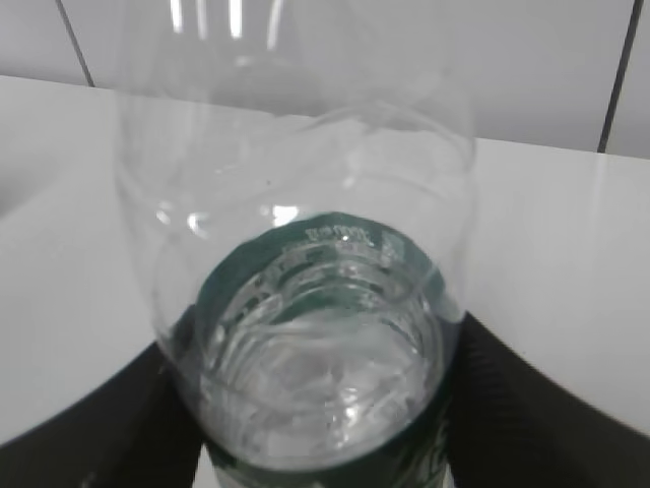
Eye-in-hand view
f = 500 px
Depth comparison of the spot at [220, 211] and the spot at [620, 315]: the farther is the spot at [220, 211].
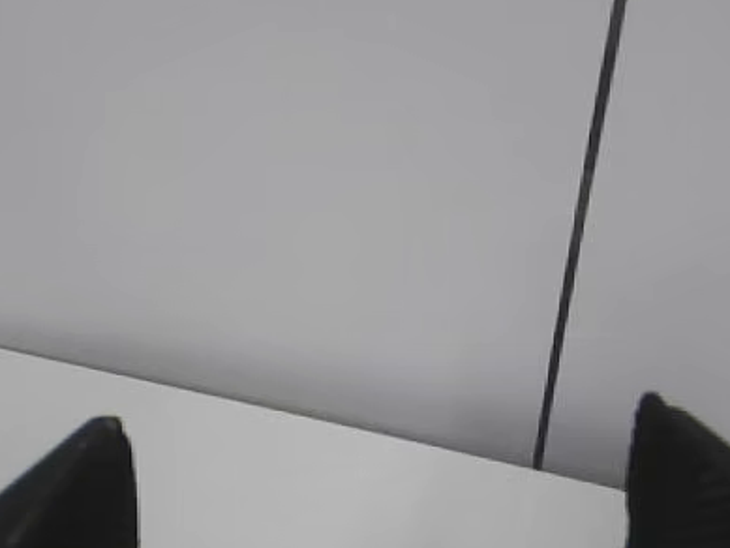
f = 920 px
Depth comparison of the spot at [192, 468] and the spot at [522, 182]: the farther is the spot at [192, 468].
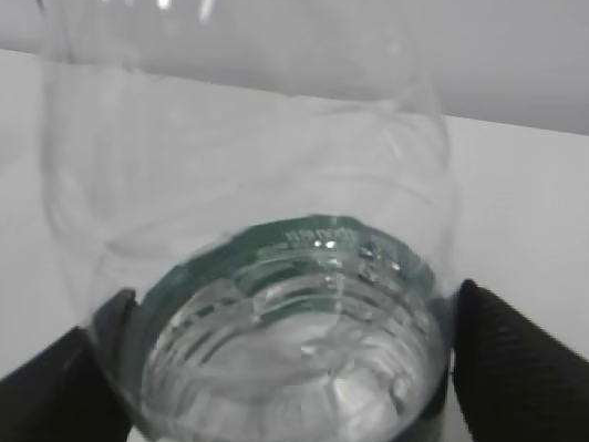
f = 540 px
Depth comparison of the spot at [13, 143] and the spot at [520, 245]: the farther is the spot at [13, 143].
